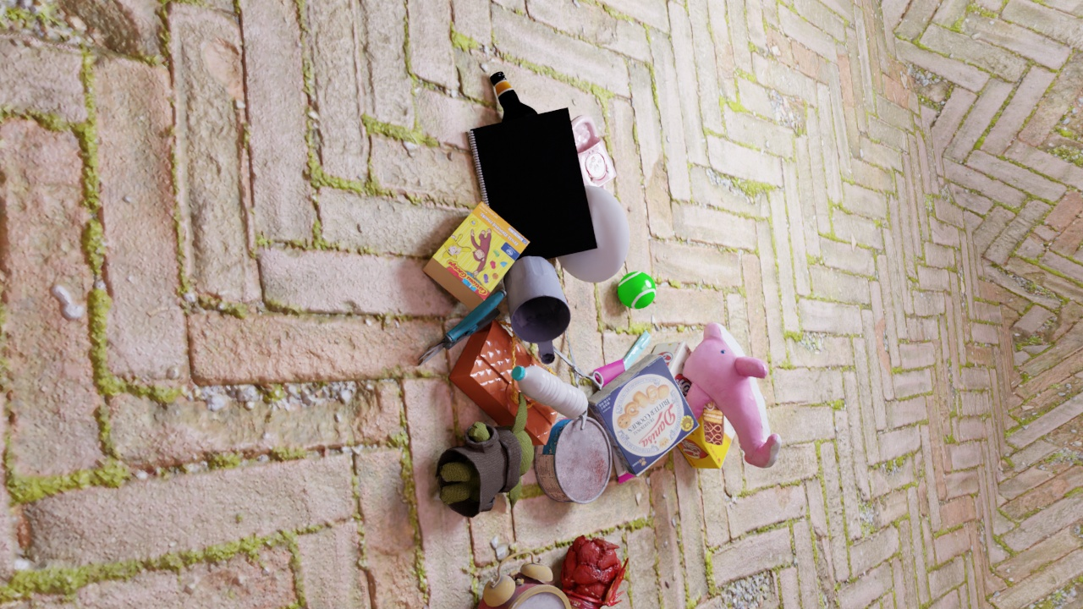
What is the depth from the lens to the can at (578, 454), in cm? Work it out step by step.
Edges: (585, 415), (585, 504)
Physical span parallel to the image plane ≈ 13.5 cm
Span in pixels = 504 - 415 = 89 px
Focal length ≈ 780 px
Depth = focal length * physical span / span in pixels = 780 * 13.5 / 89 = 118.3 cm
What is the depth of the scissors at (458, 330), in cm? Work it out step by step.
Edges: (419, 365), (505, 293)
Physical span parallel to the image plane ≈ 14.9 cm
Span in pixels = sqrt((505 - 419)^2 + (365 - 293)^2) = 112 px
Depth = focal length * physical span / span in pixels = 780 * 14.9 / 112 = 103.8 cm
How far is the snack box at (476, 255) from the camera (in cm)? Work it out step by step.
Edges: (506, 221), (447, 291)
Physical span parallel to the image plane ≈ 12.6 cm
Span in pixels = sqrt((506 - 447)^2 + (291 - 221)^2) = 92 px
Depth = focal length * physical span / span in pixels = 780 * 12.6 / 92 = 106.8 cm
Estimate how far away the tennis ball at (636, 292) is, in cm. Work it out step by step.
Edges: (616, 290), (656, 290)
Physical span parallel to the image plane ≈ 6.8 cm
Span in pixels = 656 - 616 = 40 px
Depth = focal length * physical span / span in pixels = 780 * 6.8 / 40 = 132.6 cm
